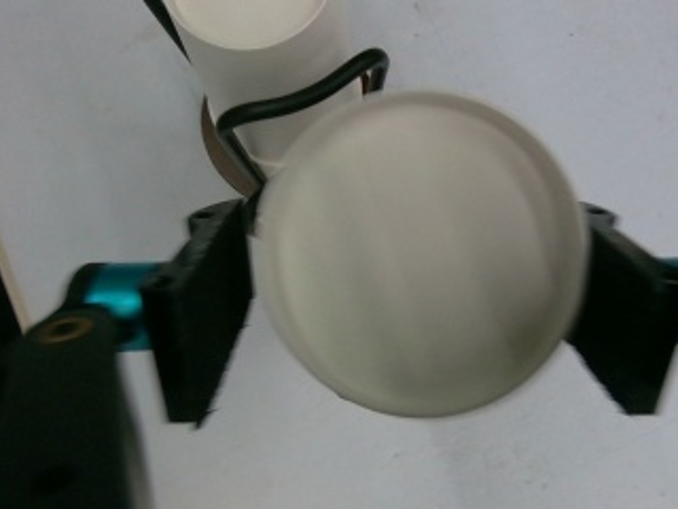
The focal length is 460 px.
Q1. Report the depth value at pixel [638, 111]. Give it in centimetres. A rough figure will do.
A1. About 29 centimetres

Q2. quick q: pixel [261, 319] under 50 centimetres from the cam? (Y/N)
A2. Y

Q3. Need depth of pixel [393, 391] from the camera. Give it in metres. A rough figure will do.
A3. About 0.09 metres

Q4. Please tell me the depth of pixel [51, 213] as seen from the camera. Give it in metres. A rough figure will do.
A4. About 0.28 metres

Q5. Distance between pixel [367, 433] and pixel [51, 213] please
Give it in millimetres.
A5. About 231 millimetres

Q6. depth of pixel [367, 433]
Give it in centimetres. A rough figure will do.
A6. About 27 centimetres

